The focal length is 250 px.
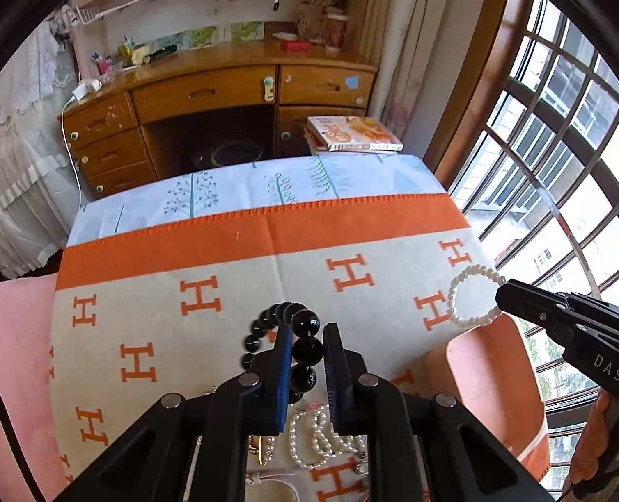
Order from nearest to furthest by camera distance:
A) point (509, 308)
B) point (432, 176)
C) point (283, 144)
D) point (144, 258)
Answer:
1. point (509, 308)
2. point (144, 258)
3. point (432, 176)
4. point (283, 144)

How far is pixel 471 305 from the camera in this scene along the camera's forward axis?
0.281 metres

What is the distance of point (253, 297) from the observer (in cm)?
26.0

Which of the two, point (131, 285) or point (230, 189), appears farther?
point (230, 189)

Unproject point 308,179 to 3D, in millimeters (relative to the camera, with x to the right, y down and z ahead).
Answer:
(-1, -109, 375)

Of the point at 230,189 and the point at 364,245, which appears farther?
the point at 230,189

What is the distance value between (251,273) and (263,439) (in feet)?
0.577

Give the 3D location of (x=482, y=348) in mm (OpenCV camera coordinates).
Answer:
(220, 118, 245)

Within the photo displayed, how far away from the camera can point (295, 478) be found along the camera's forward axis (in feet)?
0.526

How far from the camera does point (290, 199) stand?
1.138 ft

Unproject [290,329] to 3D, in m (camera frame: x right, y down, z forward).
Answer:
(-0.009, 0.038, 0.119)

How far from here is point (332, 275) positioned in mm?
284

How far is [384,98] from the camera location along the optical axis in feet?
2.549

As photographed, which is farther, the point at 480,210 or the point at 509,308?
the point at 480,210

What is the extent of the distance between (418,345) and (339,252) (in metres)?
0.143

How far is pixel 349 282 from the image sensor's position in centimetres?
28.1

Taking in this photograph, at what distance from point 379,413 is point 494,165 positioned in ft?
2.693

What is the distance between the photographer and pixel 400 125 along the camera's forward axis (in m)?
0.851

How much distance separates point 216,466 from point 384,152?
2.475ft

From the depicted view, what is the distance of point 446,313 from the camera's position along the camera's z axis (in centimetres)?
27.1

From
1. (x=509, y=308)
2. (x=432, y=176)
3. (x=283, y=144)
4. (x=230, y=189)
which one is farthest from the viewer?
(x=283, y=144)

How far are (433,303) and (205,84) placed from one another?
0.844 m

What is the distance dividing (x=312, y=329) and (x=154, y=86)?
0.884 m
